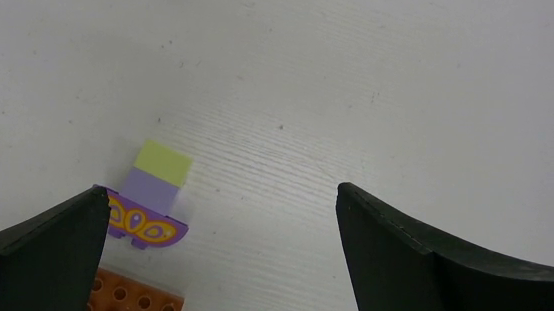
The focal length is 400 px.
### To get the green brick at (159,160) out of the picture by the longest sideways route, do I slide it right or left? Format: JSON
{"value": "right"}

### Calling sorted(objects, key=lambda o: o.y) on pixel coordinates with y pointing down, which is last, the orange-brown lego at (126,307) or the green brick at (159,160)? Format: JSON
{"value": "the orange-brown lego"}

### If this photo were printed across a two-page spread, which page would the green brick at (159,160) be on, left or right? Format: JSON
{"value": "left"}

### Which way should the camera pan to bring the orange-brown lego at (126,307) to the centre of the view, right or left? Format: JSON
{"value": "left"}

